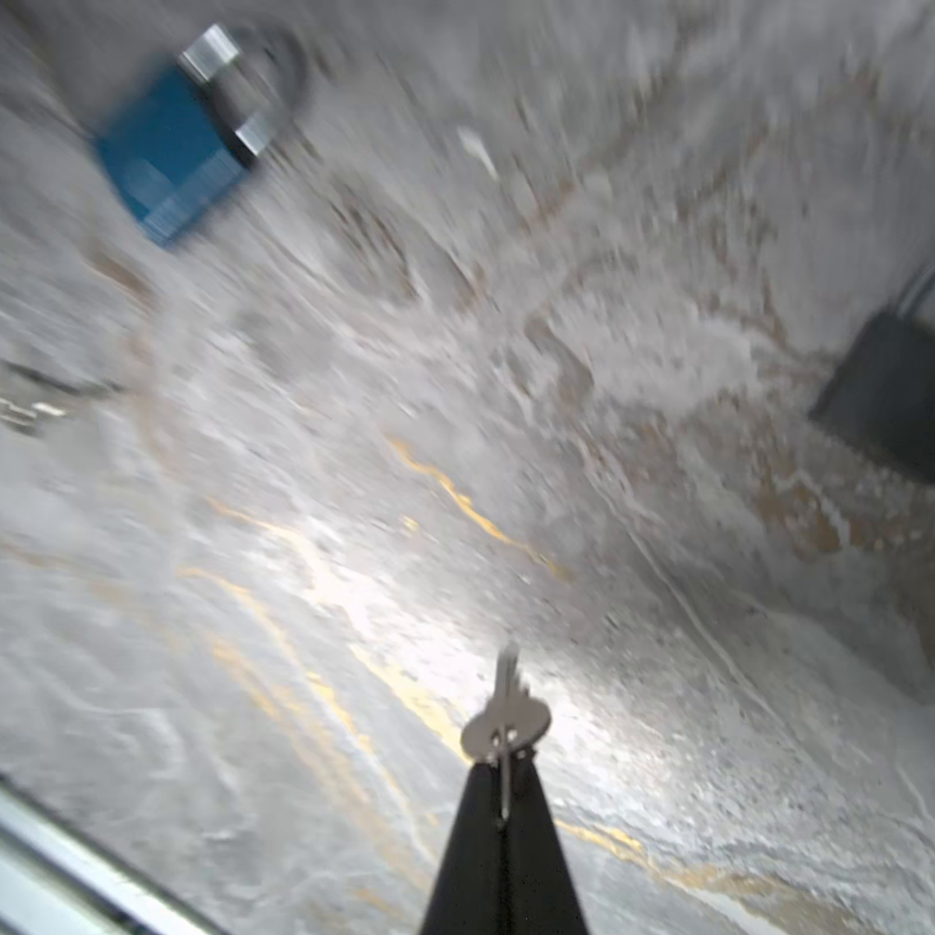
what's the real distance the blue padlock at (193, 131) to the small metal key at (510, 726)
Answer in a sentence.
That's roughly 16.6 centimeters.
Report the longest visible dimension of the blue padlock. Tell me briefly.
Probably 6.6 centimeters.
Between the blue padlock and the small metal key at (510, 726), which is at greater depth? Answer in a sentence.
That would be the blue padlock.
